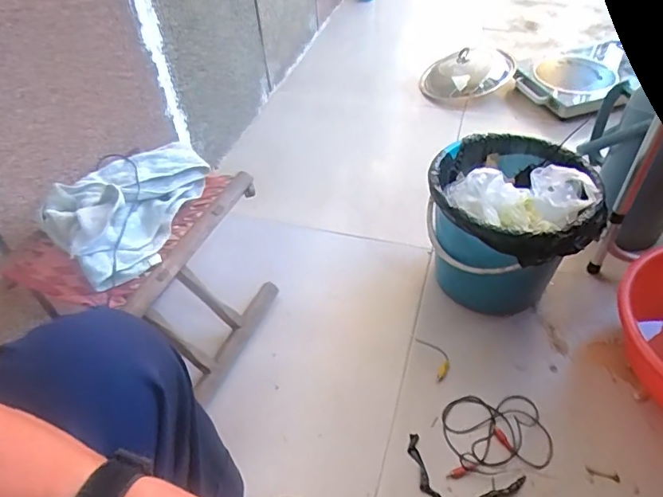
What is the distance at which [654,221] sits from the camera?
3.241 feet

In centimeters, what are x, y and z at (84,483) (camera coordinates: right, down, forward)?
(-12.4, 11.8, 25.5)

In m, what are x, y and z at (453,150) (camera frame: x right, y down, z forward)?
(0.219, -0.177, 0.908)

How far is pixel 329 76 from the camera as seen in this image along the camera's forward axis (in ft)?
5.119

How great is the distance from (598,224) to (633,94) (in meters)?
0.264

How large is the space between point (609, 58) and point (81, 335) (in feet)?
4.679

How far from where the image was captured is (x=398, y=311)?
0.958 m

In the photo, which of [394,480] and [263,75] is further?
[263,75]

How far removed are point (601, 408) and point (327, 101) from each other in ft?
3.703

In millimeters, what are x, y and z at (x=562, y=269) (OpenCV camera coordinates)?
(454, 41, 989)

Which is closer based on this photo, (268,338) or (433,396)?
(433,396)

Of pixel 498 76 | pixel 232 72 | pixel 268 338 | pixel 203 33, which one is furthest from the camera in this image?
pixel 498 76

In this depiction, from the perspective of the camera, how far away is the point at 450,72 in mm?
1401

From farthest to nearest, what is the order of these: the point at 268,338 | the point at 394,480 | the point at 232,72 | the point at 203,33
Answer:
the point at 232,72
the point at 203,33
the point at 268,338
the point at 394,480

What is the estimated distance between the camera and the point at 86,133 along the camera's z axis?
2.869ft

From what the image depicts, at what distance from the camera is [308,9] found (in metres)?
1.474

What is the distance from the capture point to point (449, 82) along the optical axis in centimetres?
140.9

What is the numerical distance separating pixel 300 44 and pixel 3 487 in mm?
1475

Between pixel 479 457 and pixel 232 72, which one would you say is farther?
pixel 232 72

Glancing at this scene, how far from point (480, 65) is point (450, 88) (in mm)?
96

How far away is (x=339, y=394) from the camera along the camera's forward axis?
0.869m

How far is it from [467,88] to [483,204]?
0.700 m

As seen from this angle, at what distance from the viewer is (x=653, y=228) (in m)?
0.999
